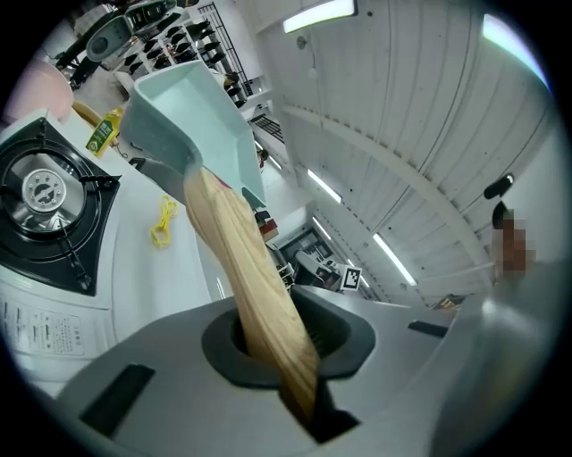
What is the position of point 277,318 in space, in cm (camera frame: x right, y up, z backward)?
(-0.3, -4.4, -5.7)

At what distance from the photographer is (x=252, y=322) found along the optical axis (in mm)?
55

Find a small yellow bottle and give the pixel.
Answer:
(104, 133)

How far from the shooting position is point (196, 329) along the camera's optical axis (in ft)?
0.153

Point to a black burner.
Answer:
(40, 192)

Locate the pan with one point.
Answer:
(183,108)

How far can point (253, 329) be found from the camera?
5.5 cm

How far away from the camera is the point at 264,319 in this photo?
55 millimetres

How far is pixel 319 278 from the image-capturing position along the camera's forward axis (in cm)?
33.5

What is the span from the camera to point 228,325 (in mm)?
53

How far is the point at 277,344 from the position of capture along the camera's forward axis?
2.00 inches

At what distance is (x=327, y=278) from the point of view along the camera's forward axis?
1.090 feet
